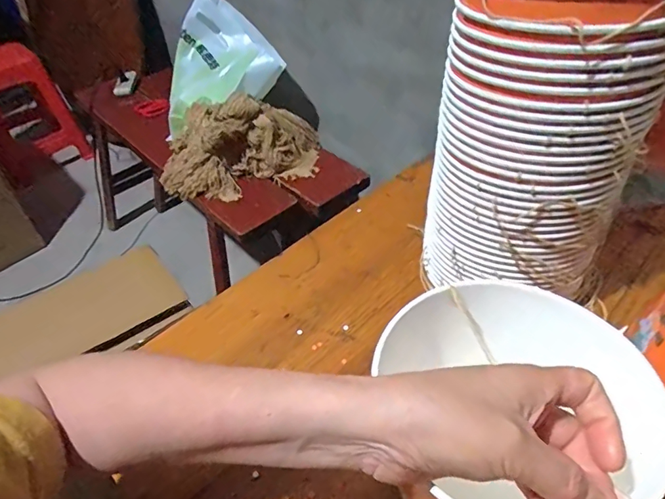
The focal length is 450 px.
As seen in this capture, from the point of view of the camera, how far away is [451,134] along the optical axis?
39.7 centimetres

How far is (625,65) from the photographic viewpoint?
0.966ft

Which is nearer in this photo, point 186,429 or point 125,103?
point 186,429

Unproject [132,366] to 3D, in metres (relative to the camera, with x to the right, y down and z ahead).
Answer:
(-0.125, 0.073, 0.276)

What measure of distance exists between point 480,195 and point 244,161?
0.715 m

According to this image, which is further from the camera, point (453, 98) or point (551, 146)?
point (453, 98)

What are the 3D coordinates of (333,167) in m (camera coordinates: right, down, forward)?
(0.000, -0.192, 1.061)

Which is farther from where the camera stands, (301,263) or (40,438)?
(301,263)

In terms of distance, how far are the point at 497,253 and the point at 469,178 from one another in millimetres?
77

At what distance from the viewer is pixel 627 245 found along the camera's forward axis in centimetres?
54.0

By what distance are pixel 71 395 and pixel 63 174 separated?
1.867 meters

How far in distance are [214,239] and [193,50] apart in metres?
0.497

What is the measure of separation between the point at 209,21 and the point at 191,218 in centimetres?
86.7

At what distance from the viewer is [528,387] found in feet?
0.717

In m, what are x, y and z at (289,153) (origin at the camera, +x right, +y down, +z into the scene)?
(-0.100, -0.220, 1.028)

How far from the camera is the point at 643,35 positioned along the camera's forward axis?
28.5 centimetres

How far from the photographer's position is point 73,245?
5.158ft

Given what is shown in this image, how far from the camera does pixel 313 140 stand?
1101mm

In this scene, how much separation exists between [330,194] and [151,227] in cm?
102.2

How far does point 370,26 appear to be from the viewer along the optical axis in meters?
1.052

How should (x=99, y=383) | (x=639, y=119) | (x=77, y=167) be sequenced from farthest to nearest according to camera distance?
(x=77, y=167) > (x=639, y=119) > (x=99, y=383)

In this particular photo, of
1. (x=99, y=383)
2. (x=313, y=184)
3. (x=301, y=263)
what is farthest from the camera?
(x=313, y=184)

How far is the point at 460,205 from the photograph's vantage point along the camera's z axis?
41.7 centimetres
